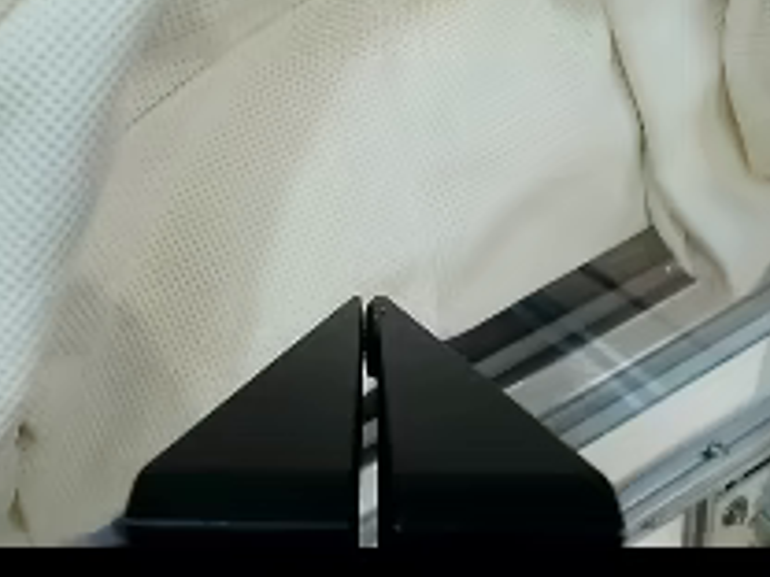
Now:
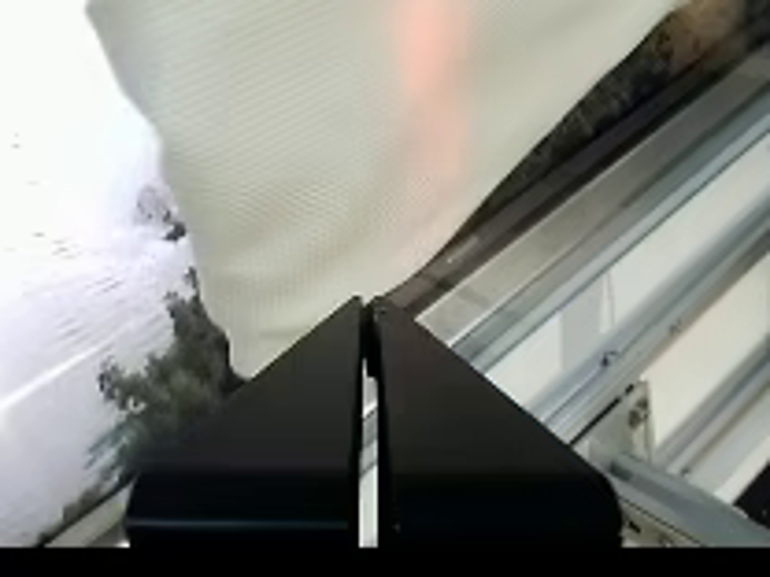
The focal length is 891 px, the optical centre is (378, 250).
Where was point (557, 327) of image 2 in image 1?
[761, 351]
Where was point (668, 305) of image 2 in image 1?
out of view
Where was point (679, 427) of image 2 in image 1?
out of view
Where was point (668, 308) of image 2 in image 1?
out of view
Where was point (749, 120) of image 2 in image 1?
out of view
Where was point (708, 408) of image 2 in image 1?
out of view
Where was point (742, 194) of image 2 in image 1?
out of view
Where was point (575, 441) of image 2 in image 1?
[757, 470]
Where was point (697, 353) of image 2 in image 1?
out of view
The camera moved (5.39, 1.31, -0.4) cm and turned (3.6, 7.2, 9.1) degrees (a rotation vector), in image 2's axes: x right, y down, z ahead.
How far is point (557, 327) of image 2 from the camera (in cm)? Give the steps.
Same point in image 1: (761, 351)
Lens distortion: small
With the camera's turn undone = (761, 351) rotated by (-3.6, -7.2, -9.1) degrees = (652, 351)
Disparity in x = 652 − 557 = 95 px
Pixels from centre = 652 − 378 = 274 px
Depth = (focal length × move right − pixels from centre × move ahead) ÷ disparity = (891 × 5.39 − 274 × (-0.4)) ÷ 95 = (4802.49 − (-109.6)) ÷ 95 = 4912.09 ÷ 95 = 51.7 cm
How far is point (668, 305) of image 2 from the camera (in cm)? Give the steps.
Same point in image 1: out of view, so can't triangulate
Depth by eye ≈ 57.7 cm
